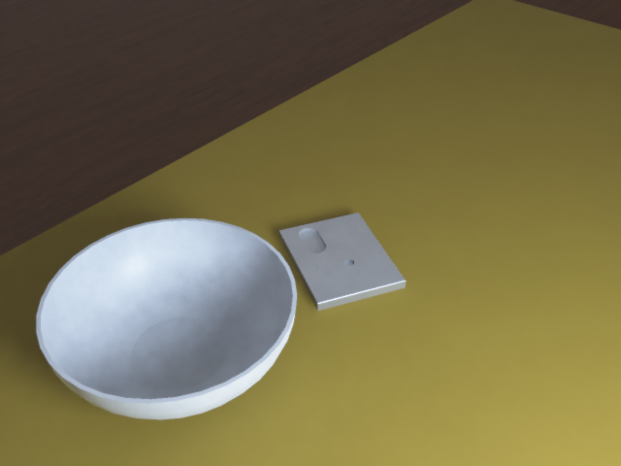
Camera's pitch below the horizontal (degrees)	40
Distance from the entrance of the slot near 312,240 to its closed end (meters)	0.004
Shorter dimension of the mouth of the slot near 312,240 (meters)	0.019
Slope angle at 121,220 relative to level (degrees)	0
